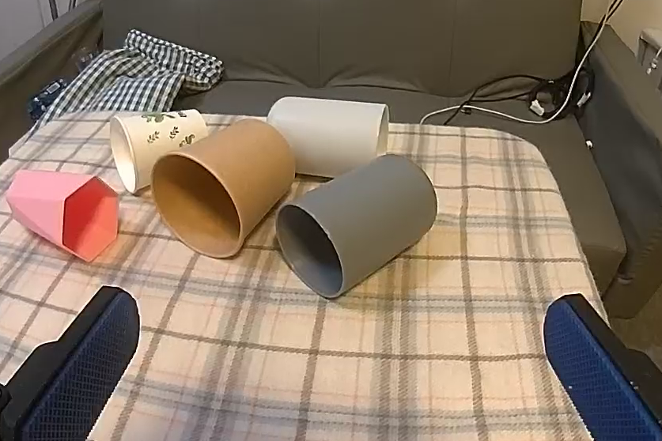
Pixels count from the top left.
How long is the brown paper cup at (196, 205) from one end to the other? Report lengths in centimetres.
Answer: 11.5
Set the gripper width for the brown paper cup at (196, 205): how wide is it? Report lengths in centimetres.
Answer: 7.6
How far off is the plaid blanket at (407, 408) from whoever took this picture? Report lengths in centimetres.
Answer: 25.2
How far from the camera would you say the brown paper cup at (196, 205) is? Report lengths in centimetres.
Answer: 39.0
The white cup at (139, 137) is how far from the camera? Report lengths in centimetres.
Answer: 39.4
